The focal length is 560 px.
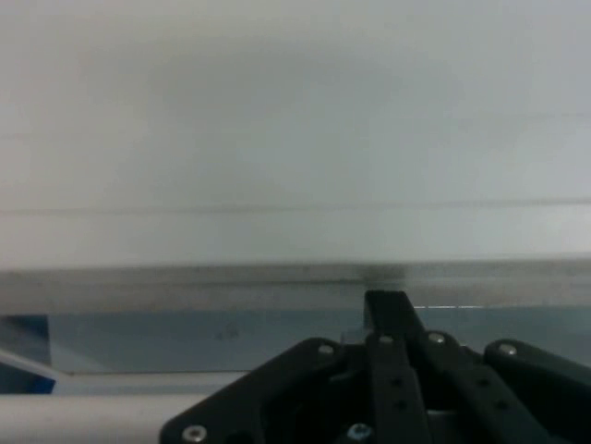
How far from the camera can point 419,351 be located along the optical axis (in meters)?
0.13

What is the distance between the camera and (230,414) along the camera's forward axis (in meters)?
0.10

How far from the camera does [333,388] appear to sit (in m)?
0.13

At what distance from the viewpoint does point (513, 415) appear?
0.327 ft

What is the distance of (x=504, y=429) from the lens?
0.312 ft

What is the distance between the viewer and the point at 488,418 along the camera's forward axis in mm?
99

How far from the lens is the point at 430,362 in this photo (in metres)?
0.12

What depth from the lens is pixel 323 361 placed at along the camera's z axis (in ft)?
0.41
